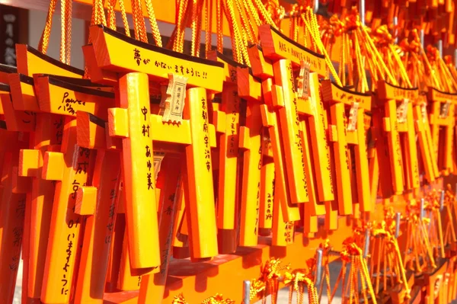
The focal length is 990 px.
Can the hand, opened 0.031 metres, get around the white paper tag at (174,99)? yes
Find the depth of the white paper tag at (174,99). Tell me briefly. Somewhere near 0.81 metres.
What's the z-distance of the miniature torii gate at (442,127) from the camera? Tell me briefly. 1.60 metres, roughly.
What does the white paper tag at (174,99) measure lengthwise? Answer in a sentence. That's around 0.04 metres.
